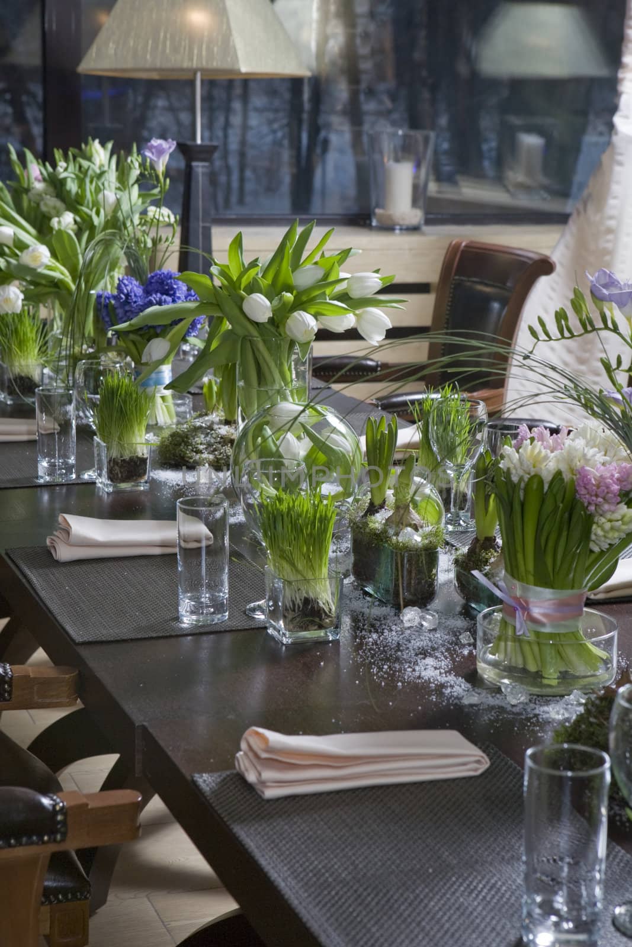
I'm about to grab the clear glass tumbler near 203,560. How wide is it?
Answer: About 0.06 m.
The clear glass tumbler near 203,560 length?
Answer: About 0.15 m.
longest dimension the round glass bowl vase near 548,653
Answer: About 0.15 m.
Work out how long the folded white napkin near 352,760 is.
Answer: About 0.23 m.
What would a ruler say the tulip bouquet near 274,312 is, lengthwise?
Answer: About 0.39 m.
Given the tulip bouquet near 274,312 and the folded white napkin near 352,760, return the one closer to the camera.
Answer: The folded white napkin.
